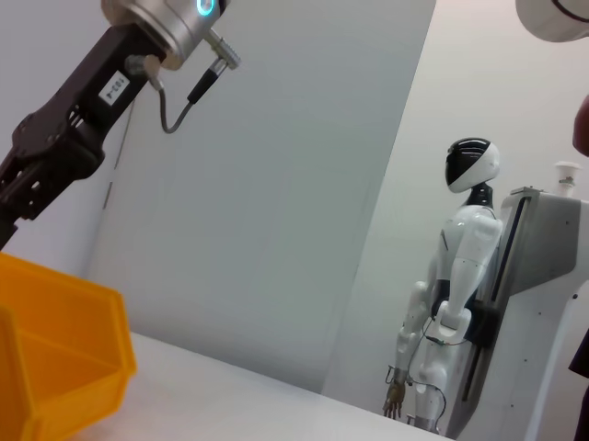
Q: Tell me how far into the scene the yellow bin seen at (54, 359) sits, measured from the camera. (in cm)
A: 50.3
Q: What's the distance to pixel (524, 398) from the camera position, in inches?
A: 75.8
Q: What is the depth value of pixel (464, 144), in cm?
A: 210.9
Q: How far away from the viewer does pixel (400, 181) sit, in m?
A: 2.626
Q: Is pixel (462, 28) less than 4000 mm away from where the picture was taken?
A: yes
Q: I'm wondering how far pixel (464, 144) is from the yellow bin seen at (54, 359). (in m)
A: 1.871
